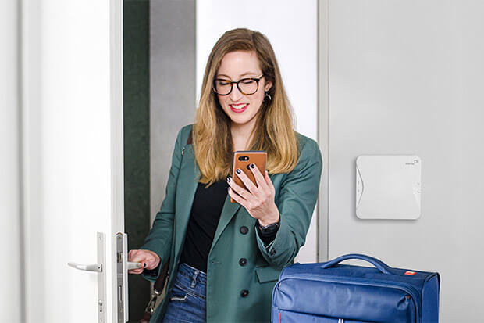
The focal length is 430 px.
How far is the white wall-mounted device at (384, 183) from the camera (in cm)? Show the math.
Edge pixels: (355, 187), (421, 187)
True size ≈ 22.4 cm
Size in pixels = 421 - 355 = 66 px
Depth = focal length × true size / size in pixels = 430 × 22.4 / 66 = 145.9 cm
